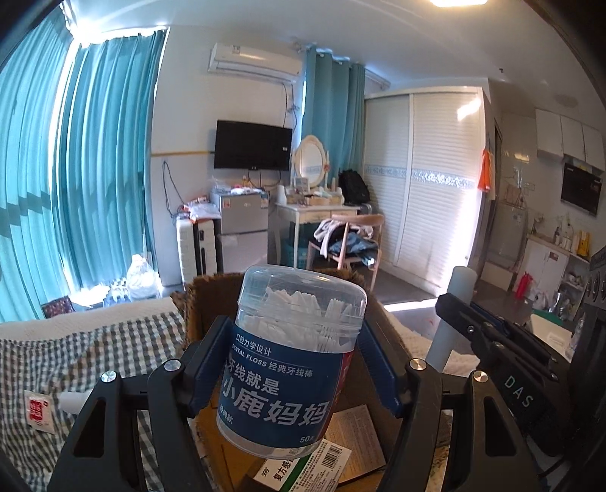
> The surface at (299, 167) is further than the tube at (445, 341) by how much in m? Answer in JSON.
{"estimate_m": 1.99}
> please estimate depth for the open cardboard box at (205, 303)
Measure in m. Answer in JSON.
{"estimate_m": 0.25}
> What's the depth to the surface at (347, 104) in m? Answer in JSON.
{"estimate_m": 2.18}
